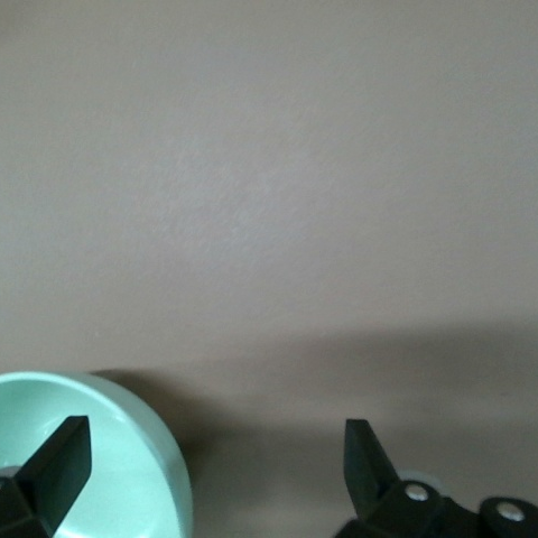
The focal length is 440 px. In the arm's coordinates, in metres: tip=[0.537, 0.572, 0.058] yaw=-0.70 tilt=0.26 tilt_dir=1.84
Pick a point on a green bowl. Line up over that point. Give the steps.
Green bowl: at (133, 495)
Where the gripper would land: (253, 389)
Error right in the image ≈ -0.065 m
Error up in the image ≈ -0.058 m
Image right, in the arm's axes = (cos(yaw), sin(yaw)) = (cos(-0.70), sin(-0.70)) = (0.765, -0.644)
Image up, in the arm's axes = (-sin(yaw), cos(yaw)) = (0.644, 0.765)
Move = error right × image right + error up × image up = -0.065 × (0.765, -0.644) + (-0.058) × (0.644, 0.765) = (-0.087, -0.003) m
Target = tip + move = (0.537, 0.572) + (-0.087, -0.003) = (0.450, 0.569) m
Length of the move = √((-0.087)² + (-0.003)²) = 0.087 m
Lined up before moving (within 0.02 m)? 0.087 ≥ 0.02, so no
